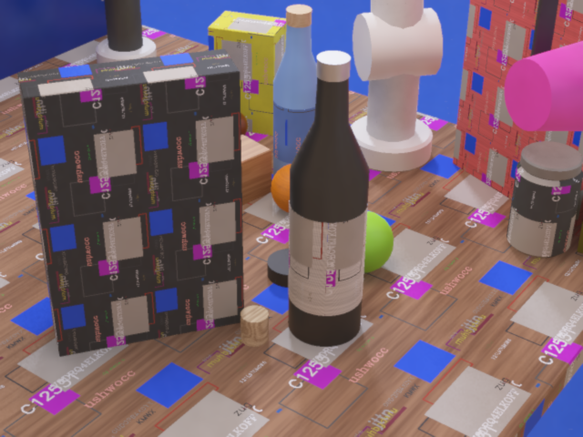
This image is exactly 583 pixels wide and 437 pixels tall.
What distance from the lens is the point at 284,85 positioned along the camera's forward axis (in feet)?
4.07

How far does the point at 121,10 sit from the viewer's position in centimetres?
155.3

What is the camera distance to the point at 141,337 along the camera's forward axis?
105.2cm

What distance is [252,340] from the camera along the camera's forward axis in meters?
1.05

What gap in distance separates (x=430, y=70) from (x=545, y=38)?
418 millimetres

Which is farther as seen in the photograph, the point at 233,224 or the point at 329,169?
the point at 233,224

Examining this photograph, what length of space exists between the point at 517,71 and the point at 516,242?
1.232ft

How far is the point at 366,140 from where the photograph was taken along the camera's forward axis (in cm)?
135.4

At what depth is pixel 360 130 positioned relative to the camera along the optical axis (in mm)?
1378

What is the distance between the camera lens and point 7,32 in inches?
61.47

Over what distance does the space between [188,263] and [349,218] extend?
17.0 centimetres

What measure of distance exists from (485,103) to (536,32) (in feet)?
1.33

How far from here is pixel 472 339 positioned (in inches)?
41.94

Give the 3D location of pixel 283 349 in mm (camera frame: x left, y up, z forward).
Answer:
(8, -133, 1049)

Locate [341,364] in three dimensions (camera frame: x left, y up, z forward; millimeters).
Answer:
(-49, -145, 1029)

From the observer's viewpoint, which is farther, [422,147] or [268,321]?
[422,147]

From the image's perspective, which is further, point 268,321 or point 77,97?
point 268,321
